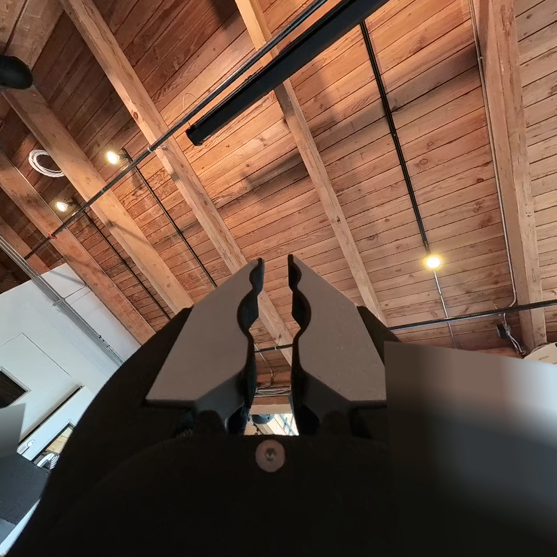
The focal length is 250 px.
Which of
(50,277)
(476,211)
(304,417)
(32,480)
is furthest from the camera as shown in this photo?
(50,277)

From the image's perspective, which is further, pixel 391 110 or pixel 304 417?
pixel 391 110

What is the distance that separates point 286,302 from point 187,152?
6.571ft

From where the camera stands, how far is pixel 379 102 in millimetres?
1907

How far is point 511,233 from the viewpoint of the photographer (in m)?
1.981

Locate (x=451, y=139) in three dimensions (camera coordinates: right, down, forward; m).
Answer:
(1.296, -1.040, 1.894)

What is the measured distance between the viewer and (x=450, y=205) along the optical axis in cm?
211.6

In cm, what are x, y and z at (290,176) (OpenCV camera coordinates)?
(11.7, -96.4, 238.2)

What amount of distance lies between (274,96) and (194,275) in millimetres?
2296

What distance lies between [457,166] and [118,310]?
15.409 ft

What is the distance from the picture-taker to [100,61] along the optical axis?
2.123 m

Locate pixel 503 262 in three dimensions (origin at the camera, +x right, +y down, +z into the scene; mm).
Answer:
(1995, -132, 2223)

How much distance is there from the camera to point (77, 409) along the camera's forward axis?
3.709 meters

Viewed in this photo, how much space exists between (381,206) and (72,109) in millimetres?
3415

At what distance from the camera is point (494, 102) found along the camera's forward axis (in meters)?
1.623

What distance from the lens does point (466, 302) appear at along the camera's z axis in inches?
98.76

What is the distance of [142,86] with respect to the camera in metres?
2.369

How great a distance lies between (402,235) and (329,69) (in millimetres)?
1471

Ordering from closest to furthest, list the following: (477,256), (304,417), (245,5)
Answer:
1. (304,417)
2. (245,5)
3. (477,256)

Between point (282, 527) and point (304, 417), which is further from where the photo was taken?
point (304, 417)

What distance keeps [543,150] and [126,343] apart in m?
5.862

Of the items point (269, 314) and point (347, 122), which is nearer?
point (347, 122)

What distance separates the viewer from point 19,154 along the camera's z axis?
3286mm
